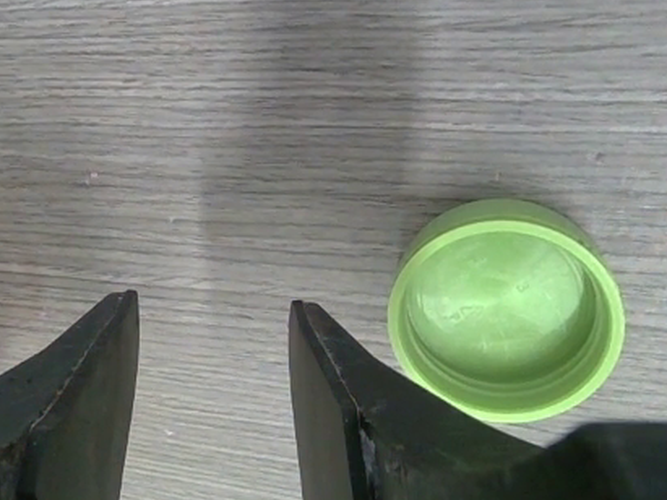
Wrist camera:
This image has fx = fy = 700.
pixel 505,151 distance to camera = 7 inches
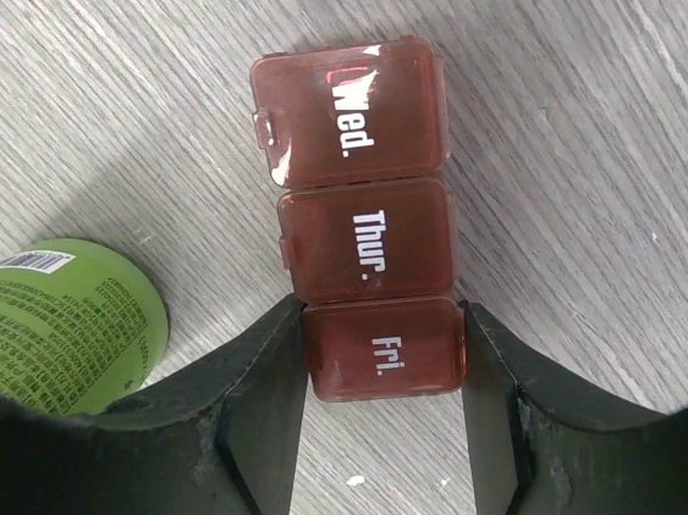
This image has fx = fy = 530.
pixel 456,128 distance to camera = 5 inches
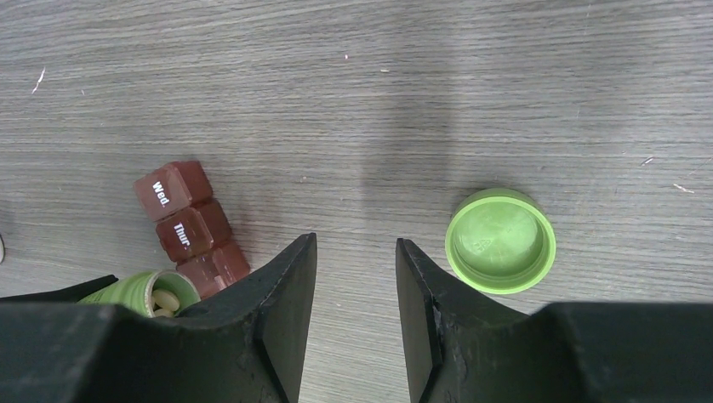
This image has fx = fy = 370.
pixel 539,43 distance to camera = 6 inches
